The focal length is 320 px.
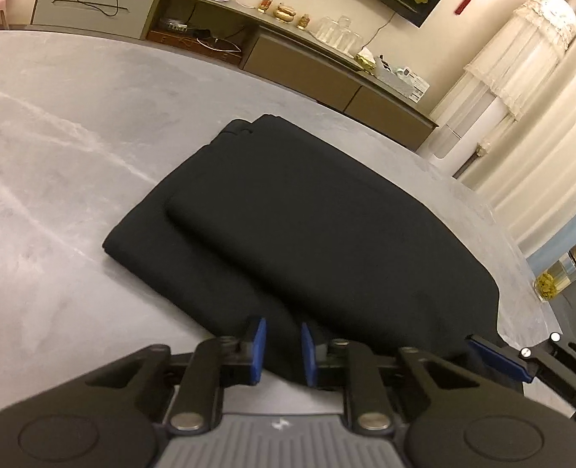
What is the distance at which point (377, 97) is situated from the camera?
1.468 metres

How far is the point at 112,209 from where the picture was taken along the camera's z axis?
170 millimetres

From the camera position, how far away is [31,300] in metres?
0.111

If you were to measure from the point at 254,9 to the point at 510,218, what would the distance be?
185.6 centimetres

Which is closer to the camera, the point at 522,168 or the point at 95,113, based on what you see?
the point at 95,113

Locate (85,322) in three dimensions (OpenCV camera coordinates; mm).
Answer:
(-95, 40, 121)

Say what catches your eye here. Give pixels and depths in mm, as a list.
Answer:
- grey marbled worktop (27,159): 155 mm
- black garment (301,239): 191 mm

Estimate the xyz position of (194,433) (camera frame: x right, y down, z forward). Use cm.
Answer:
(-1.9, 4.1, 5.3)

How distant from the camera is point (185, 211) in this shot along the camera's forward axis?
0.173 m

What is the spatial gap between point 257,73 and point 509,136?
5.154ft

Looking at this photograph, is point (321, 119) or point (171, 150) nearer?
point (171, 150)

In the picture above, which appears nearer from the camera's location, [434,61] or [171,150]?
[171,150]

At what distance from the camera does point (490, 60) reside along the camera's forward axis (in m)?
1.353

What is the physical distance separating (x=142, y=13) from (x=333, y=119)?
114.8 centimetres

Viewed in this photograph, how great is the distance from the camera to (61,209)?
0.492ft

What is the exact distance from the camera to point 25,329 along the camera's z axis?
3.97 inches

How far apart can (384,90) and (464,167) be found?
0.852m

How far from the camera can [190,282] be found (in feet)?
0.520
